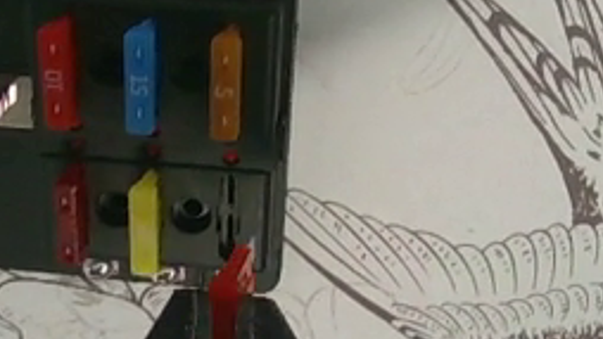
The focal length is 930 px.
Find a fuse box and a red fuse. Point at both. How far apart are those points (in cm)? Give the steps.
Fuse box: at (119, 17), depth ≈ 16.5 cm
Red fuse: at (55, 36), depth ≈ 16.2 cm
Offset across the image ≈ 1.1 cm
Depth offset = 16.5 − 16.2 = 0.3 cm
Total distance = √(offset across the image² + depth offset²) = √(1.1² + 0.3²) = 1.1 cm
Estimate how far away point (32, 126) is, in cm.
19.5
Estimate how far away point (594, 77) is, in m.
0.181
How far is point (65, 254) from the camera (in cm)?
18.2
